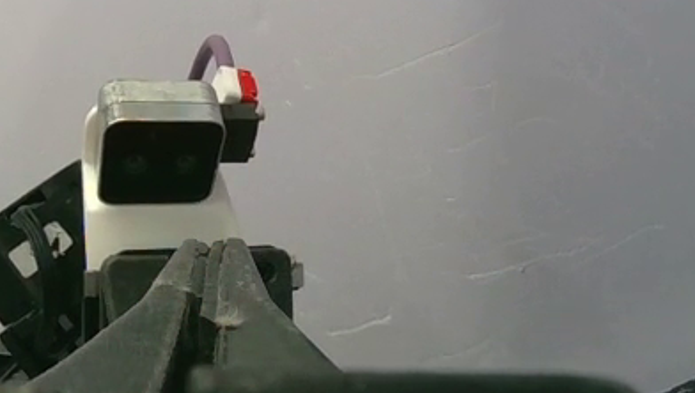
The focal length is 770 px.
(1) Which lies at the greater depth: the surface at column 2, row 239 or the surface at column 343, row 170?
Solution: surface at column 343, row 170
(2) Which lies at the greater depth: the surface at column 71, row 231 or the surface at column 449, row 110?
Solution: surface at column 449, row 110
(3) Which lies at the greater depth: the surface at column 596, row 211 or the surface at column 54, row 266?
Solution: surface at column 596, row 211
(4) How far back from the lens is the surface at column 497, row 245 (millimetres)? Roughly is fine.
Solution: 666
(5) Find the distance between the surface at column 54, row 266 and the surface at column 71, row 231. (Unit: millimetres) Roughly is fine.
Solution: 17
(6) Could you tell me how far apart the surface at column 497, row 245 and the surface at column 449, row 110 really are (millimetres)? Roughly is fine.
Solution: 121
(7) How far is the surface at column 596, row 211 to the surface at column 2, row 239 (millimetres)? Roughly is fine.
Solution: 492
